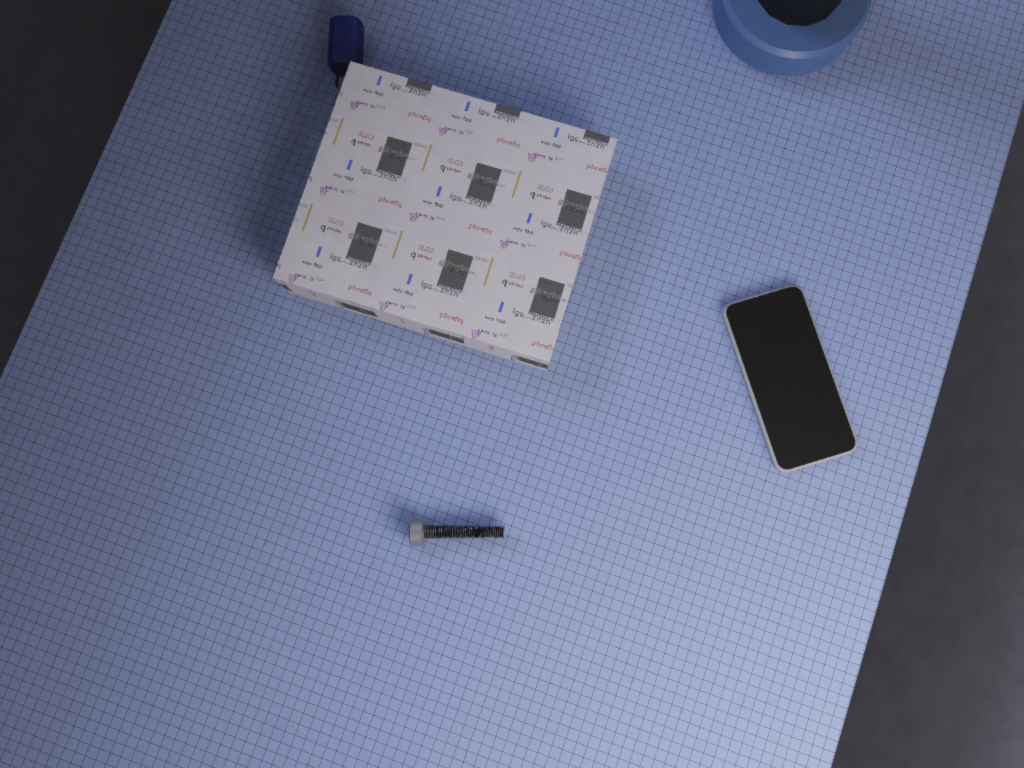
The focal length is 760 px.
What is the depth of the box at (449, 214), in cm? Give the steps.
Real span ≈ 22.4 cm
Edge pixels: (310, 172), (581, 254)
Apparent span = √((581 − 310)² + (254 − 172)²) = 283 px
Depth = focal length × real span ÷ apparent span = 760 × 22.4 ÷ 283 = 60.2 cm
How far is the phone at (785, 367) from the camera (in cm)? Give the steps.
Real span ≈ 14.6 cm
Edge pixels: (760, 293), (818, 462)
Apparent span = √((818 − 760)² + (462 − 293)²) = 179 px
Depth = focal length × real span ÷ apparent span = 760 × 14.6 ÷ 179 = 62.0 cm
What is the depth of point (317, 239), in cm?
59.8
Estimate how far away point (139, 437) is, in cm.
62.7
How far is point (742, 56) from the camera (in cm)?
66.1
